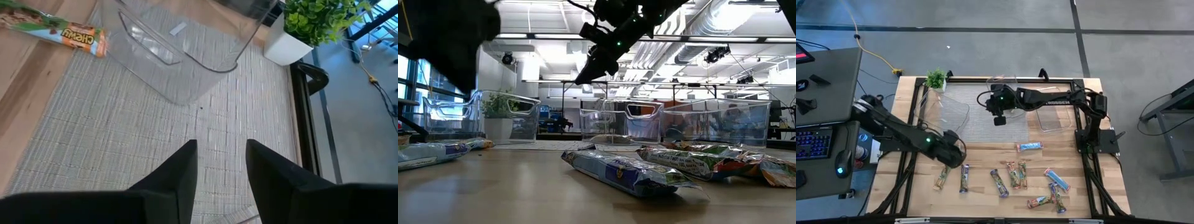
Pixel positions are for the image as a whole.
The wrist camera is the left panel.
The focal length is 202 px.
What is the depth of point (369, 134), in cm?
203.4
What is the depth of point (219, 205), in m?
0.256
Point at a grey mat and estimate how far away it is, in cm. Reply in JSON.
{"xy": [155, 143], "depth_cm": 25.3}
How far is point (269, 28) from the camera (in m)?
0.456
